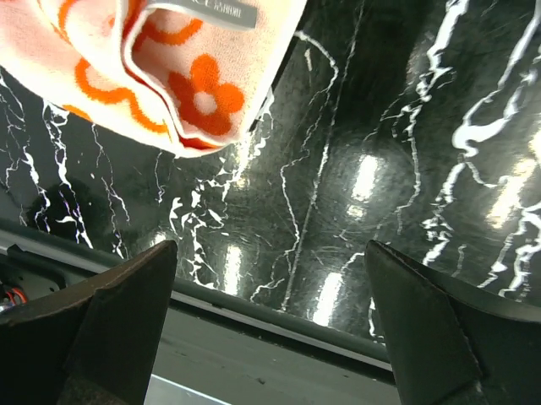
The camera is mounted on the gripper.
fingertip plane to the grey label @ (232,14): 10.3cm
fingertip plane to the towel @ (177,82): 10.6cm
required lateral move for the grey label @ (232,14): left
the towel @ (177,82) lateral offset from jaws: 5.6cm to the left
